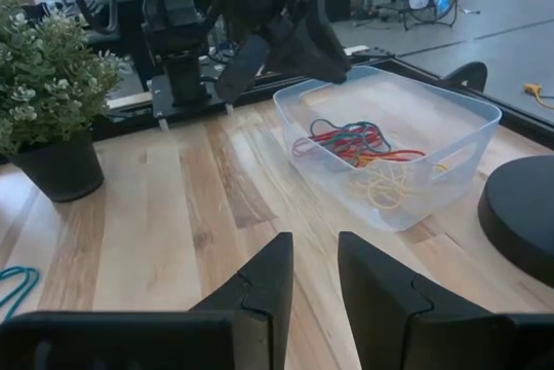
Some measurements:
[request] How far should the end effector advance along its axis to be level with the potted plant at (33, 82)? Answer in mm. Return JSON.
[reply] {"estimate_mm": 204}
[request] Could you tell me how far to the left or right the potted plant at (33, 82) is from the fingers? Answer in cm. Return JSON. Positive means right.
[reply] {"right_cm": -22.9}
